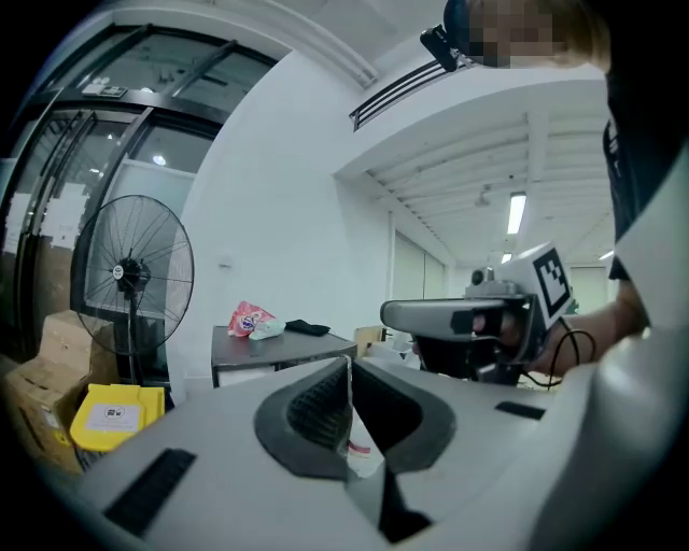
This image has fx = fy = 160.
Operator: Which is nearest the camera out of pixel (351, 165) and the machine located at (458, 319)?
Robot: the machine located at (458, 319)
Operator: How far away from the viewer does pixel (378, 294) sit in feet?
Robot: 7.2 feet
